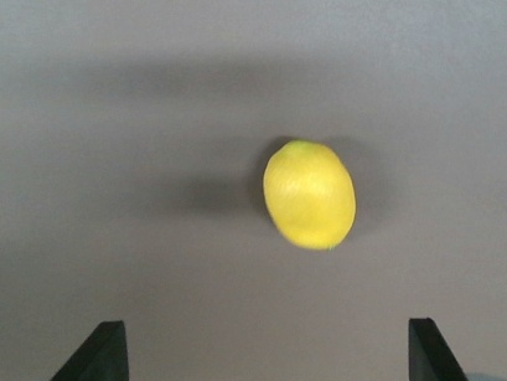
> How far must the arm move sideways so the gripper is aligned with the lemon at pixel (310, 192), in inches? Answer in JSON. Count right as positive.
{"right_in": 0.7}
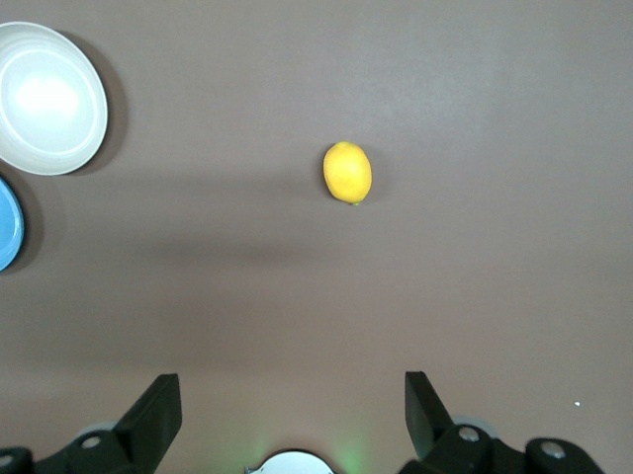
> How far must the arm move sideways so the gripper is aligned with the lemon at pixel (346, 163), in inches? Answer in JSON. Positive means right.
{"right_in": 2.0}
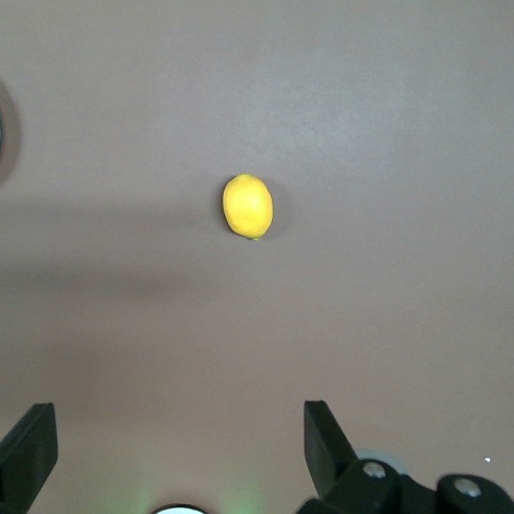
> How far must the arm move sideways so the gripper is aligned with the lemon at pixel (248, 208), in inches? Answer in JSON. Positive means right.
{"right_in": 2.5}
